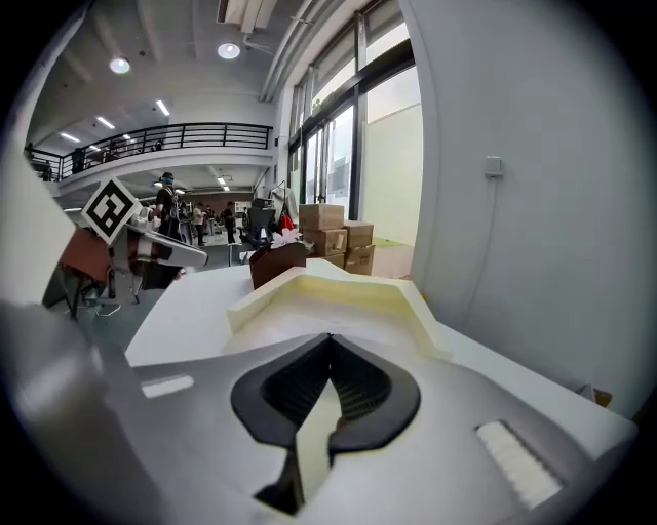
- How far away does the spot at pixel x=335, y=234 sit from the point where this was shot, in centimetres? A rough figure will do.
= 102
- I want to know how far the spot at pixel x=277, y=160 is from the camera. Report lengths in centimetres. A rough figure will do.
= 328
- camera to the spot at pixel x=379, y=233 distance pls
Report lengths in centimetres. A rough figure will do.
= 146
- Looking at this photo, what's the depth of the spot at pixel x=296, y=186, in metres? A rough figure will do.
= 3.23
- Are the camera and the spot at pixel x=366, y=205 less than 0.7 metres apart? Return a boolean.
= False
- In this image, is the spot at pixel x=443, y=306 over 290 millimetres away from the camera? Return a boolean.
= True
